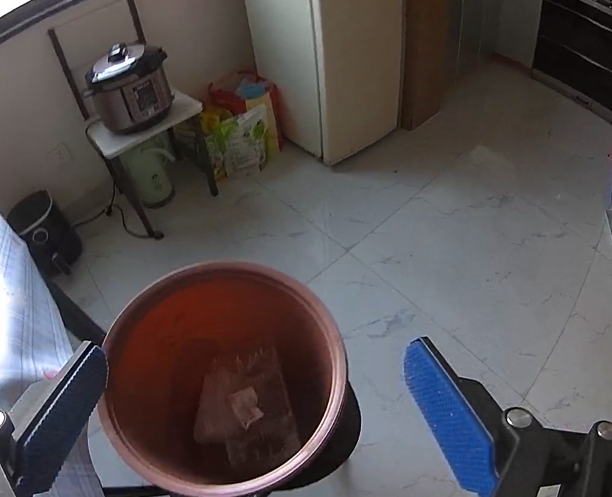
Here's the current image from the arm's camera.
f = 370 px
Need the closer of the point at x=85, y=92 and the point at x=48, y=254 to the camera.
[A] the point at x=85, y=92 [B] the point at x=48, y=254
[A]
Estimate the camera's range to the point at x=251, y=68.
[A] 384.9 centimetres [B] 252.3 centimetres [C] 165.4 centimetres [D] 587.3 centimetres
[C]
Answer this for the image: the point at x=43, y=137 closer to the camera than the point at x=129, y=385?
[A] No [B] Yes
[A]
